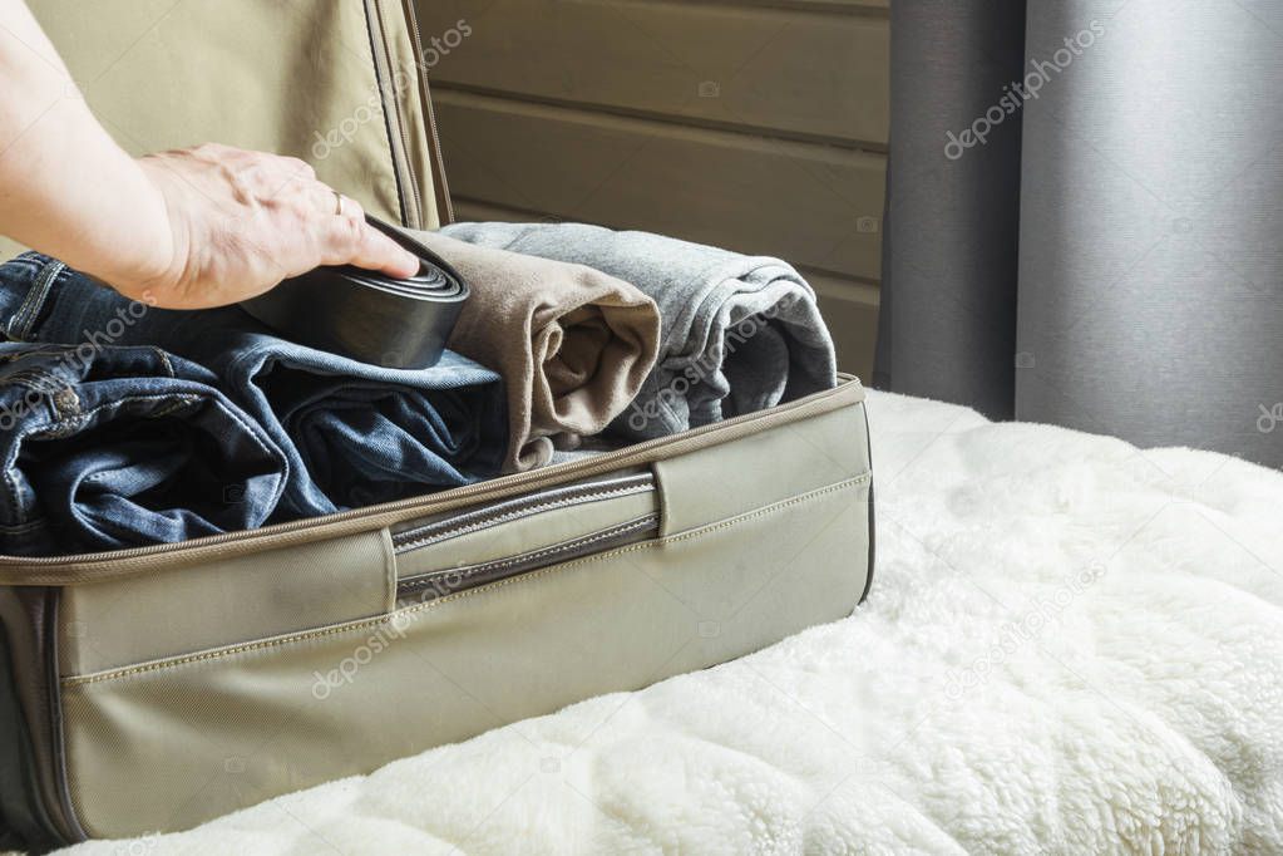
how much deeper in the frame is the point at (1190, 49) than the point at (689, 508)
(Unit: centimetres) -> About 36.8 centimetres.
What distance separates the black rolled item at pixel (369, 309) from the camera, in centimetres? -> About 103.8 centimetres.
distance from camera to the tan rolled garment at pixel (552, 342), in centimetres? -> About 108.8 centimetres.
